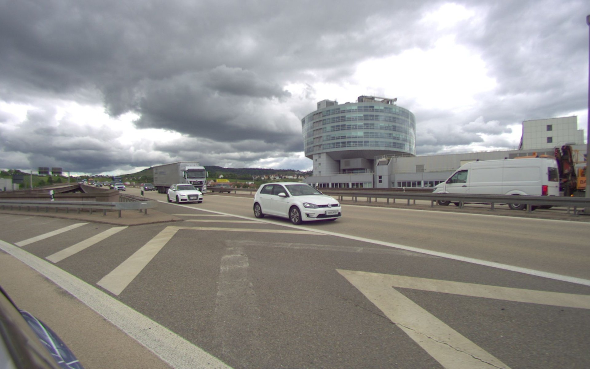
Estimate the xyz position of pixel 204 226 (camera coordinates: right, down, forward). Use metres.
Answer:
(-3.22, 1.57, 11.54)

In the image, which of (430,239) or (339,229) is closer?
(430,239)

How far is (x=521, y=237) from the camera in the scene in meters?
7.65

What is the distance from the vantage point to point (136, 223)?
12.5m

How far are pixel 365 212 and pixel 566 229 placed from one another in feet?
24.6

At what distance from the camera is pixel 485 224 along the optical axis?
995 centimetres

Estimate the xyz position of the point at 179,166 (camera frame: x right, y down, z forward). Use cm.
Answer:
(-1367, -208, 3795)

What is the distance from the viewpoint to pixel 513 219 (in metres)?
11.1

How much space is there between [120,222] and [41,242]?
12.7ft

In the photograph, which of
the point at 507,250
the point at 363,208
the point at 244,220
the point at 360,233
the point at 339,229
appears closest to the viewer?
the point at 507,250

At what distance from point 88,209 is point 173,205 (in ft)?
29.6

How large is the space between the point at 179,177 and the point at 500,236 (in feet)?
109

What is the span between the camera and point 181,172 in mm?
35809

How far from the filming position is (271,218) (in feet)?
37.9

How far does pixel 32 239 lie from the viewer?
10.1m

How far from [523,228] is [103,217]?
16148mm

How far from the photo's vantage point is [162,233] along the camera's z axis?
10.1 metres

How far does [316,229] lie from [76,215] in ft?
49.8

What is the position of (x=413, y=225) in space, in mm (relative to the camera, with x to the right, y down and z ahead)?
(4072, 1355, 10116)

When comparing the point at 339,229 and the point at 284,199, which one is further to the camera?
the point at 284,199

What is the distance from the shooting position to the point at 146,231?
1068 centimetres

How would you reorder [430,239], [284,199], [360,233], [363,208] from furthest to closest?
[363,208] > [284,199] > [360,233] > [430,239]

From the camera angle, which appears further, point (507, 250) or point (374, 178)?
point (374, 178)
